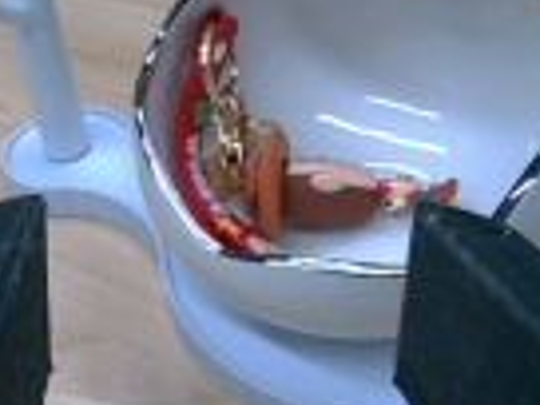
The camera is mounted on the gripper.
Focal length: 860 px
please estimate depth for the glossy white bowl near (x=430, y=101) The camera is 31.3 cm from the glossy white bowl near (x=430, y=101).
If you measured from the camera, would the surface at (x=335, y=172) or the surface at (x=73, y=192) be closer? It looks like the surface at (x=335, y=172) is nearer.
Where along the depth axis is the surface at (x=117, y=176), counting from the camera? Maybe 35.3 cm.
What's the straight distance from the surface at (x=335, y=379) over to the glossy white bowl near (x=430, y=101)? 10.5 cm or so.
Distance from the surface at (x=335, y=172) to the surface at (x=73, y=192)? Roughly 11.8 cm.
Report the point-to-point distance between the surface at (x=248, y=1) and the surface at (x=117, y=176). Close to 9.7 cm.
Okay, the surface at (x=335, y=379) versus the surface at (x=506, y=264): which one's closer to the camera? The surface at (x=506, y=264) is closer.
